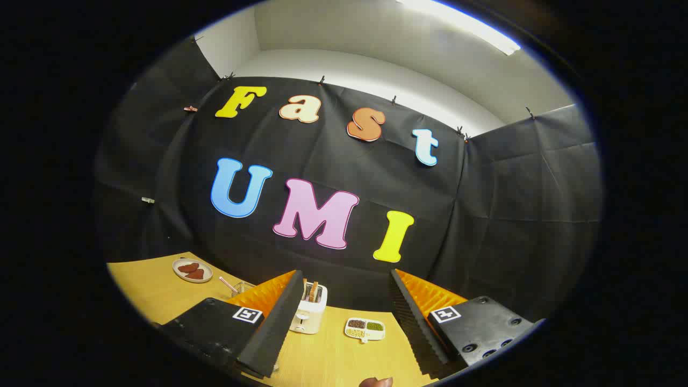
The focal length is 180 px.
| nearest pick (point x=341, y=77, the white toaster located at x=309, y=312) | the white toaster located at x=309, y=312 |
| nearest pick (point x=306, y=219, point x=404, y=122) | point x=306, y=219 |
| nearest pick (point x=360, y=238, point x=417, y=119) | point x=360, y=238 |
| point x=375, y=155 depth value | 87.3 cm |
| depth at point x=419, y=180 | 88.6 cm |
